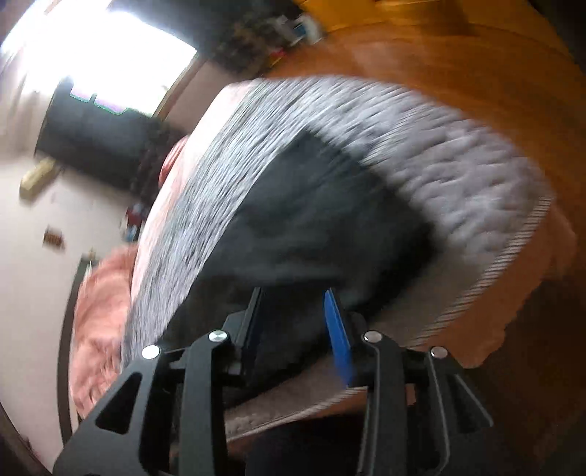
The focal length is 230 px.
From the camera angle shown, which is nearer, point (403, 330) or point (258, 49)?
point (403, 330)

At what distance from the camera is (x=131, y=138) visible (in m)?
2.294

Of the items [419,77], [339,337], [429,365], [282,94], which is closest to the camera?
[429,365]

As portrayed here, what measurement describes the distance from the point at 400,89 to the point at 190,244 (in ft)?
1.487

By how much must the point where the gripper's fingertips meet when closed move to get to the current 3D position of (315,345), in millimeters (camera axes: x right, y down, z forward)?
(16, 46, 34)

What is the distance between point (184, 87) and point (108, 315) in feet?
9.558

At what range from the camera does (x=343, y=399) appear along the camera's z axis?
0.139 m

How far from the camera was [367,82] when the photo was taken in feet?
0.837

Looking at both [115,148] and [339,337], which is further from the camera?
[115,148]

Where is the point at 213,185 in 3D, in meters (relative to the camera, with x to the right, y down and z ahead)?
(-0.172, -0.116, 0.451)

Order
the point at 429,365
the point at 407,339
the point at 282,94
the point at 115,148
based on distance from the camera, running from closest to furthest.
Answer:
the point at 429,365 → the point at 407,339 → the point at 282,94 → the point at 115,148

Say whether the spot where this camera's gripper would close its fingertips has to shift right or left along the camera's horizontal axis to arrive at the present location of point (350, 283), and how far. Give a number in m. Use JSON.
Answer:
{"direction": "right", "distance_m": 0.040}

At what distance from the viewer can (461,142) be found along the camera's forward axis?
0.148 m

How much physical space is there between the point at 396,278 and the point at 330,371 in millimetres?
88

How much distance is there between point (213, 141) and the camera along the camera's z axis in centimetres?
62.9

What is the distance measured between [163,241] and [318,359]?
65.5cm

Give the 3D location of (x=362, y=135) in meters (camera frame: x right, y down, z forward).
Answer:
(0.077, -0.119, 0.229)

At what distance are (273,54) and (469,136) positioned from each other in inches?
129.72

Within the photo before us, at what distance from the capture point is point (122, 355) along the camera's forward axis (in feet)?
2.462

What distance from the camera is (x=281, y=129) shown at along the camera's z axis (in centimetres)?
35.6

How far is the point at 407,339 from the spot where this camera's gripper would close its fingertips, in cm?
8.4

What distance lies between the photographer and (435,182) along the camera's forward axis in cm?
15.7

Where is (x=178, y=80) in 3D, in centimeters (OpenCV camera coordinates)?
(-158.7, -220.1, 220.5)

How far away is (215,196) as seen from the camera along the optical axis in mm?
422

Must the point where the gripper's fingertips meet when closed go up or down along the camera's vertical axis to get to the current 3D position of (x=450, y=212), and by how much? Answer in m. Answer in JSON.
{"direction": "up", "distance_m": 0.057}

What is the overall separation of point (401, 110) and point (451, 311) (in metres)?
0.213

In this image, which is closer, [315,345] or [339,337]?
[339,337]
